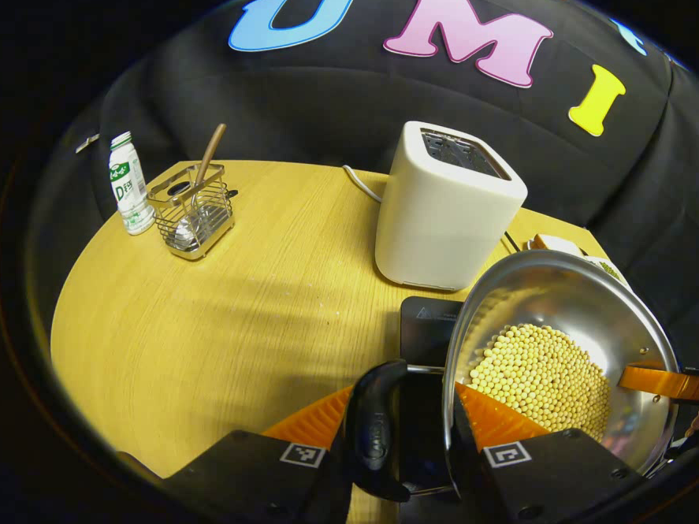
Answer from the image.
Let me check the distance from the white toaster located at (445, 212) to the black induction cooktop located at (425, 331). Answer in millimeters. approximately 120mm
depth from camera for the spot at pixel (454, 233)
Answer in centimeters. approximately 22.6cm
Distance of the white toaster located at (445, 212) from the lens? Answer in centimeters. approximately 21.0cm
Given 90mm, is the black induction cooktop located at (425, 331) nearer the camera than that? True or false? false
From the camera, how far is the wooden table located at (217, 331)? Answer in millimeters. approximately 233mm
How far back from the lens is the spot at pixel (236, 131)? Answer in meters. approximately 0.507m
